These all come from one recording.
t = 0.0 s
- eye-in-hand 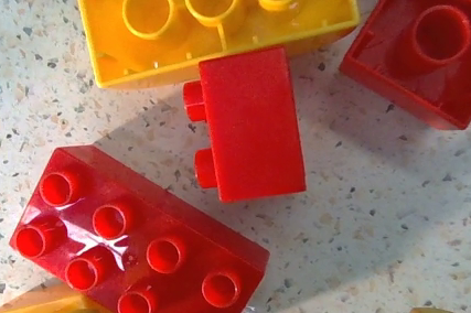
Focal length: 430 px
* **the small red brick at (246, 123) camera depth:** 3.7 in.
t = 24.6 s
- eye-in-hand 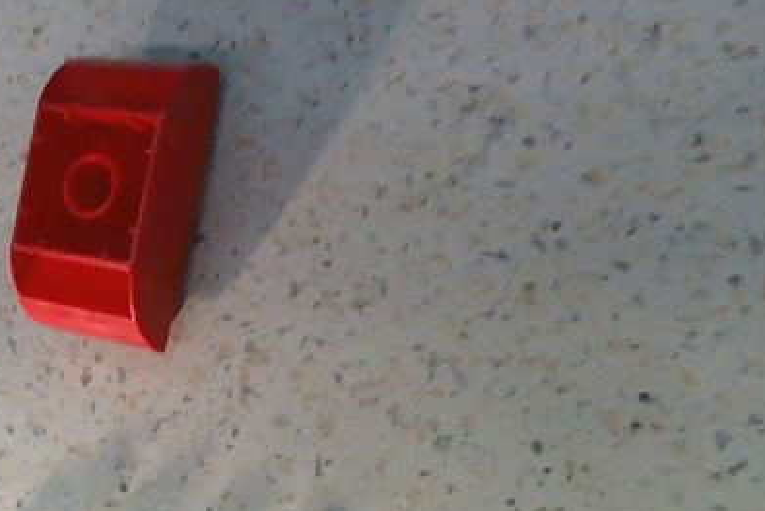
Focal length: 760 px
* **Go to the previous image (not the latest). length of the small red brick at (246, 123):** 1.2 in.
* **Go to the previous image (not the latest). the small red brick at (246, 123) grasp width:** 0.8 in.
